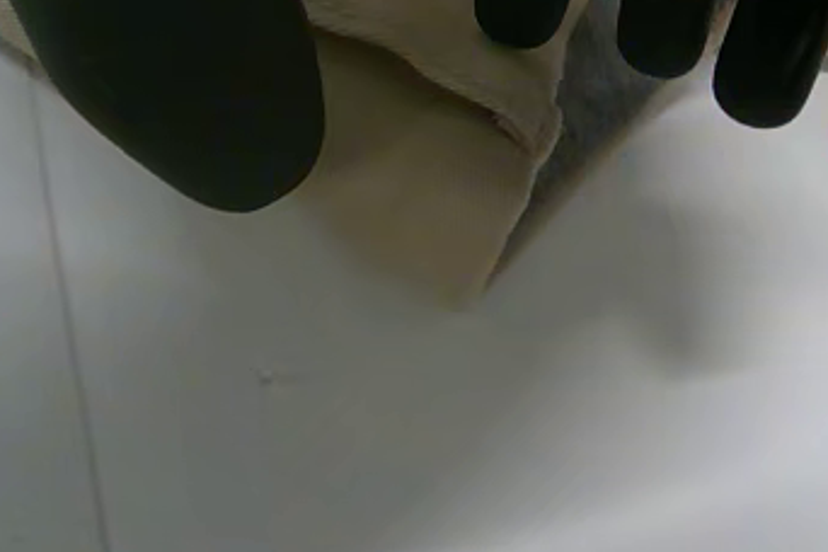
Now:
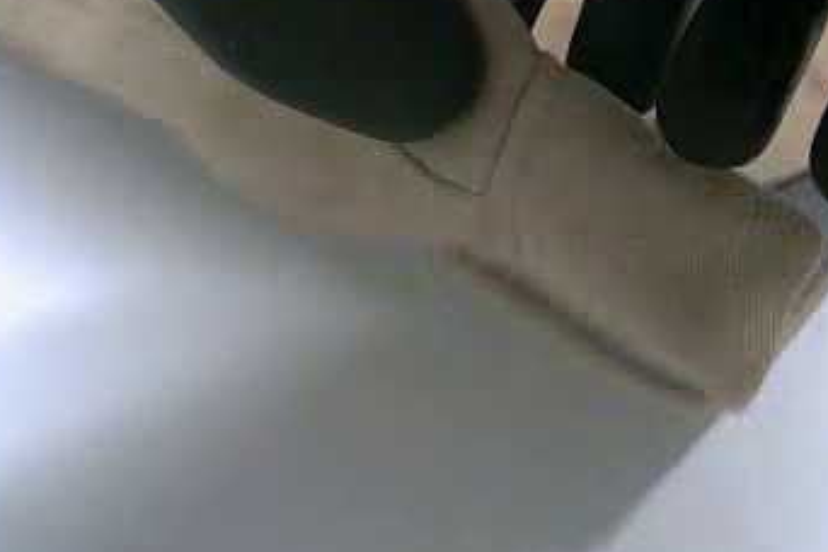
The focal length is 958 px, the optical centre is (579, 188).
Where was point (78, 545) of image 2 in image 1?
out of view
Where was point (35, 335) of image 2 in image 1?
out of view
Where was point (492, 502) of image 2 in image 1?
out of view
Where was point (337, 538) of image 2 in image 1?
out of view
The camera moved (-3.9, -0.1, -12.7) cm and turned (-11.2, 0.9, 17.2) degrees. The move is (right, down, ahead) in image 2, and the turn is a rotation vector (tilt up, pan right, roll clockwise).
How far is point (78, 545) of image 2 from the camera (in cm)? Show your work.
In image 1: out of view, so can't triangulate
Depth by eye ≈ 15.6 cm
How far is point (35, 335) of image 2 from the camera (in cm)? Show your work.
In image 1: out of view, so can't triangulate
Depth by eye ≈ 17.0 cm
